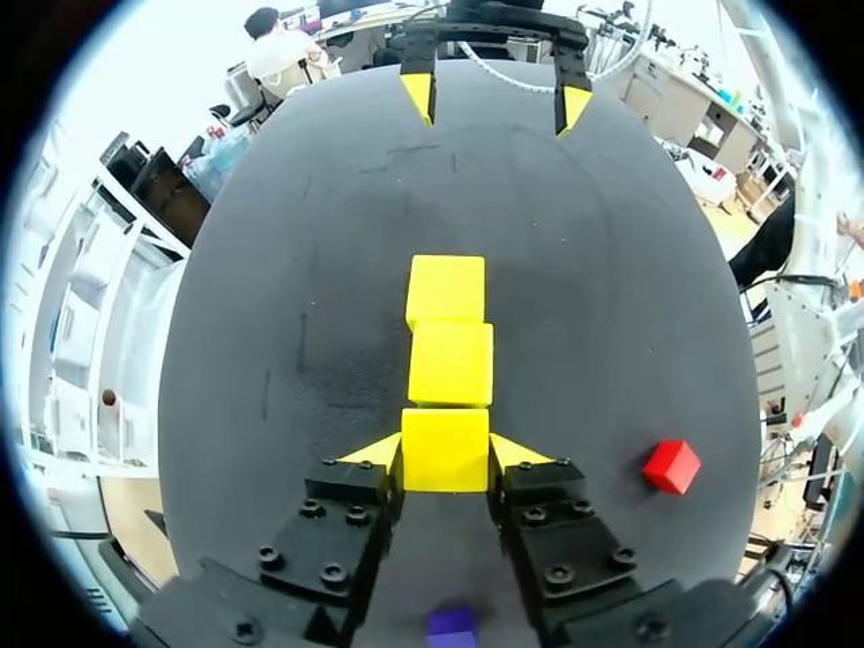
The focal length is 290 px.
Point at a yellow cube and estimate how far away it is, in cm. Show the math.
Location: (448, 284)
Edges: (408, 292), (483, 292)
Apparent span = 483 − 408 = 75 px
Real span ≈ 3.0 cm
Distance = focal length × real span ÷ apparent span = 290 × 3.0 ÷ 75 = 11.6 cm
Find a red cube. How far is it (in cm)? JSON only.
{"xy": [664, 462], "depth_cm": 14.0}
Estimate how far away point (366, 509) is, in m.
0.071
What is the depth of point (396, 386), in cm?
19.0
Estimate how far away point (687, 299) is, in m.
0.200
